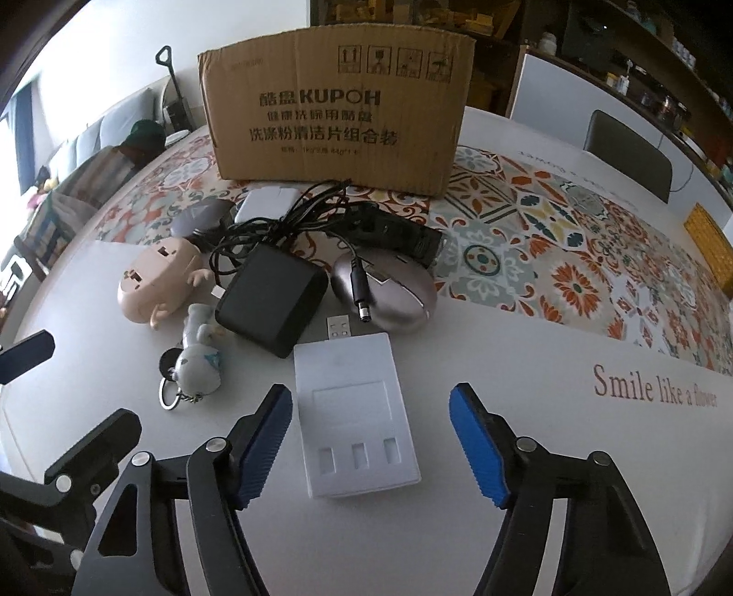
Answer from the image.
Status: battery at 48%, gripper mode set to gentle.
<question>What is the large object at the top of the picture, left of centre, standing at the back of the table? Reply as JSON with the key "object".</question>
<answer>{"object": "cardboard box"}</answer>
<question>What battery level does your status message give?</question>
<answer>The status message gives a battery level of 48%.</answer>
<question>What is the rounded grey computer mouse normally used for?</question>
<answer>Moving a cursor and clicking</answer>
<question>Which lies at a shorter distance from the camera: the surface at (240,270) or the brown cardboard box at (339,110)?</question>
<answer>surface at (240,270)</answer>
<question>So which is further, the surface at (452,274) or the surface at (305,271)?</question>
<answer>surface at (452,274)</answer>
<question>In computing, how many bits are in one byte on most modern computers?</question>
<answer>Eight bits</answer>
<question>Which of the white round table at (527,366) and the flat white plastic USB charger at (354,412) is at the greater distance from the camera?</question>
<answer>white round table</answer>
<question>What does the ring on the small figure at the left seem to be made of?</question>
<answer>The ring seems to be made of metal.</answer>
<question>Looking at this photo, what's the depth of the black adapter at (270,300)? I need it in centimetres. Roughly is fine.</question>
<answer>13</answer>
